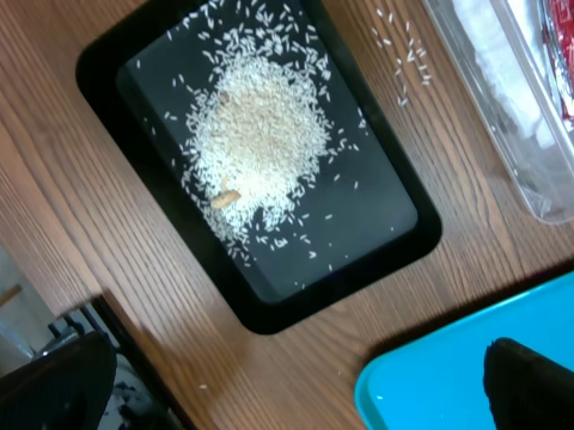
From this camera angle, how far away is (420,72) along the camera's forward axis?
310mm

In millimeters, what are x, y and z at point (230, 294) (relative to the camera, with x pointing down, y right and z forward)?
(75, -53, 371)

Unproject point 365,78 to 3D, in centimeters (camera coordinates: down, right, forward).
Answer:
(-11.2, 6.4, 31.5)

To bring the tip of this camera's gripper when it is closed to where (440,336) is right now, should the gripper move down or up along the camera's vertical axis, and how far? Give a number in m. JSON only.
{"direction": "down", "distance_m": 0.080}

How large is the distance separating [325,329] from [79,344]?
1.021 feet

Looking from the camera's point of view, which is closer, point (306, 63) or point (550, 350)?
point (306, 63)

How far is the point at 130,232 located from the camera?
0.37 metres

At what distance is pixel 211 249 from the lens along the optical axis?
36.1 centimetres

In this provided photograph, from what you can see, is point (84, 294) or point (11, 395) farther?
point (84, 294)

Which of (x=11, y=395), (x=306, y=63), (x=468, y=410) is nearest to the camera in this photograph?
(x=11, y=395)

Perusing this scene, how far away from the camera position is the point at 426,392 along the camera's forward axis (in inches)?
14.78

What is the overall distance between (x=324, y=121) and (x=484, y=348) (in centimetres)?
25.9

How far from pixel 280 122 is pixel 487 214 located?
19.7cm

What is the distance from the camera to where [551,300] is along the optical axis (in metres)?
0.34

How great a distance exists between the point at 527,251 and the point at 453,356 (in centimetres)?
12.0

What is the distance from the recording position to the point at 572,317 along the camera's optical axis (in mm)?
342

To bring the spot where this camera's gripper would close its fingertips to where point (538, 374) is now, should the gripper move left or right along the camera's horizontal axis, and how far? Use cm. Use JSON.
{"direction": "right", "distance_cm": 4.6}

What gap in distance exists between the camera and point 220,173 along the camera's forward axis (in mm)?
343

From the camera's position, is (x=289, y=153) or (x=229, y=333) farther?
(x=229, y=333)

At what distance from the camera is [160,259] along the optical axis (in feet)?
1.22

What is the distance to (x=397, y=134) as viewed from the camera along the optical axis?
0.32m

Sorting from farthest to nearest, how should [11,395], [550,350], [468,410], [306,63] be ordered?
[468,410] → [550,350] → [306,63] → [11,395]

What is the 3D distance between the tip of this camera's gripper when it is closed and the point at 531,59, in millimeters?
246

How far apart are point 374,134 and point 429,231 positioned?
9.8cm

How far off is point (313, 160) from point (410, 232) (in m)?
0.11

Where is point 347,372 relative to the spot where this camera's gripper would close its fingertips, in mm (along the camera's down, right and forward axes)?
(122, 57, 288)

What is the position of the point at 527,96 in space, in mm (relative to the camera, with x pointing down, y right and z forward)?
(-90, 183, 285)
